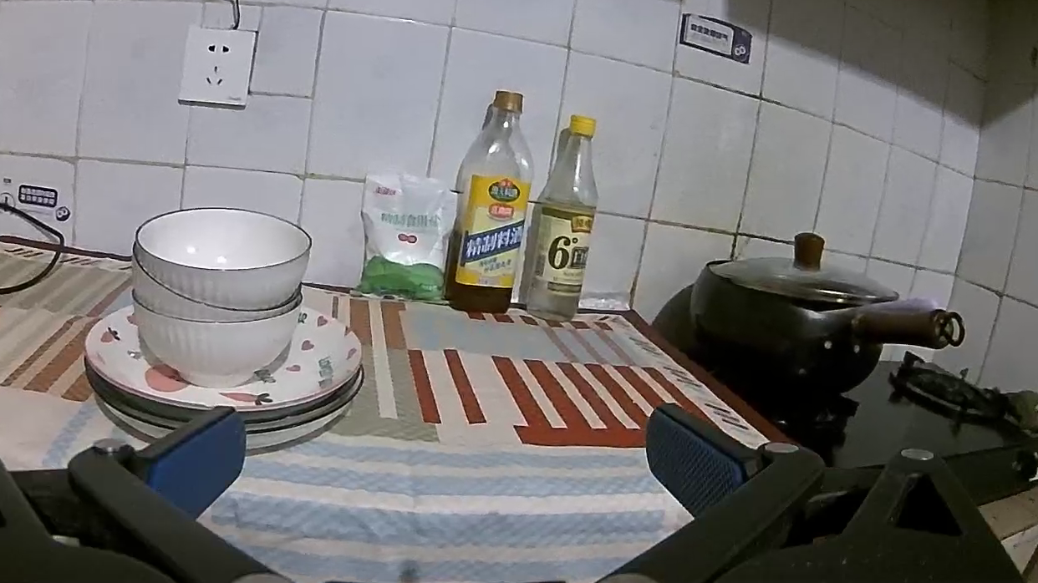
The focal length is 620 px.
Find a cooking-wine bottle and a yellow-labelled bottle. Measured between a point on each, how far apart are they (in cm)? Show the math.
Cooking-wine bottle: pixel (496, 169), depth ≈ 72.0 cm
Yellow-labelled bottle: pixel (566, 210), depth ≈ 73.5 cm
Gap across the image ≈ 9.7 cm
Depth gap = 73.5 − 72.0 = 1.5 cm
Total distance = √(gap across the image² + depth gap²) = √(9.7² + 1.5²) = 9.8 cm
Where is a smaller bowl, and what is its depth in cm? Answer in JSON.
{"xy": [212, 353], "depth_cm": 38.0}
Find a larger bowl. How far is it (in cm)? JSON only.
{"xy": [217, 240], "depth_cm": 43.8}
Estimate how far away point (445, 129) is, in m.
0.755
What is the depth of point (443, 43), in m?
0.726
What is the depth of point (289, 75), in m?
0.711
